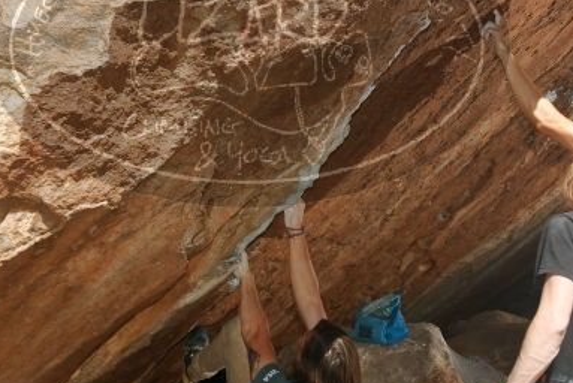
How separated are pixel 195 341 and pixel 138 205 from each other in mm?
1113

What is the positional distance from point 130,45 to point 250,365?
1.48m

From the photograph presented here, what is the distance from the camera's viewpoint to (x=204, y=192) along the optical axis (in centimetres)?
275

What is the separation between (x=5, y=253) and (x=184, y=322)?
1.13 metres

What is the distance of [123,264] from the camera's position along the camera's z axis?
109 inches

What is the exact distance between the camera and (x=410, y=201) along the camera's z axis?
3820mm

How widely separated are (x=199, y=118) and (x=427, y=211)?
65.9 inches

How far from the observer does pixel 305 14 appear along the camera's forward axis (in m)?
2.46

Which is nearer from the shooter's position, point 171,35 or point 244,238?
point 171,35

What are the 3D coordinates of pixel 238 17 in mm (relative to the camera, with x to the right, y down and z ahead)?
(-106, -384, 2395)

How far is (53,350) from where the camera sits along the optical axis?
2.94 m

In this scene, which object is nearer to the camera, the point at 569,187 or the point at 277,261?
the point at 569,187

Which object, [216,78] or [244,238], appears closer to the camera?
[216,78]

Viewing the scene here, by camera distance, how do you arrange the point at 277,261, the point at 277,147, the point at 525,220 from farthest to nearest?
the point at 525,220 → the point at 277,261 → the point at 277,147

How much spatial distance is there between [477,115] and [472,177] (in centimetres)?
50

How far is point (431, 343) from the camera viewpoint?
3.76 m

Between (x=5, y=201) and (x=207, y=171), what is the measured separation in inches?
20.5

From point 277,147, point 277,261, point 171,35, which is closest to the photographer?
point 171,35

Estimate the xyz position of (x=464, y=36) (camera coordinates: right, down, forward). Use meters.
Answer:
(0.49, -0.42, 3.00)

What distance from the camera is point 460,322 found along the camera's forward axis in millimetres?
5307

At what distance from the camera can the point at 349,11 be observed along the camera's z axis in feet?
8.29

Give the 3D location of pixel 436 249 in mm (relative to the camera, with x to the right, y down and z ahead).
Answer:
(588, 227, 4298)

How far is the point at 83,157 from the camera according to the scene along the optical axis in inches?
94.2
